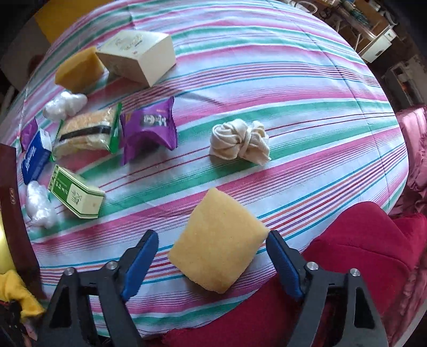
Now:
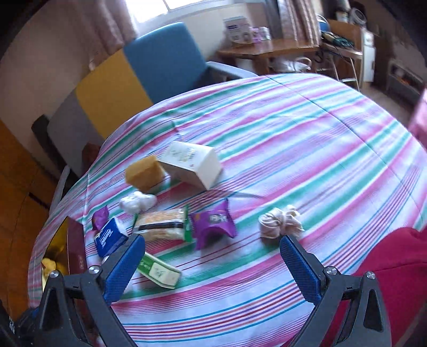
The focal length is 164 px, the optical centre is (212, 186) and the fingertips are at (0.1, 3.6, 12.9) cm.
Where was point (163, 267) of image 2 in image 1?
[82, 191]
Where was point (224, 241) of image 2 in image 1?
[160, 153]
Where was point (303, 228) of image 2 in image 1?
[270, 157]
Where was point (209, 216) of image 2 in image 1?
[143, 117]
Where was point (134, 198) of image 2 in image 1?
[60, 100]
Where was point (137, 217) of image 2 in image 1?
[61, 125]
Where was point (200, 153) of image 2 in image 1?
[150, 40]
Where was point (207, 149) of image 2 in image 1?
[161, 36]
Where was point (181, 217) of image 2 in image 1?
[109, 119]
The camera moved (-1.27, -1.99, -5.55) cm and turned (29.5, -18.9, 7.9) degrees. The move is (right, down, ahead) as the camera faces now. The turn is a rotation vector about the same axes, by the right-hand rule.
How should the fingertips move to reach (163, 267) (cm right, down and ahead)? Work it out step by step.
Same point in image 1: (82, 191)
Lens distortion: too large to triangulate
Estimated depth ≈ 18.2 cm
Right of the camera ≈ -6.1 cm
Down from the camera ≈ 10.3 cm
Offset = (right, down, depth) - fingertips = (-6.1, 10.3, 18.2) - (0.1, 3.6, 12.9) = (-6.2, 6.7, 5.3) cm
If I closed now, would that point be between the fingertips? no
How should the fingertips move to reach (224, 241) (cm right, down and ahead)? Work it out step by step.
Same point in image 1: (160, 153)
Lens distortion: small
Without the rotation = (160, 153) rotated by (-29.5, 18.9, -7.9) degrees = (218, 243)
Disparity in x = 218 - 224 = -6 px, too small to triangulate
Estimated depth ≈ 21.0 cm
Right of the camera ≈ 1.6 cm
Down from the camera ≈ 7.3 cm
Offset = (right, down, depth) - fingertips = (1.6, 7.3, 21.0) - (0.1, 3.6, 12.9) = (1.5, 3.7, 8.1) cm
If I closed now, would that point be between the fingertips? no
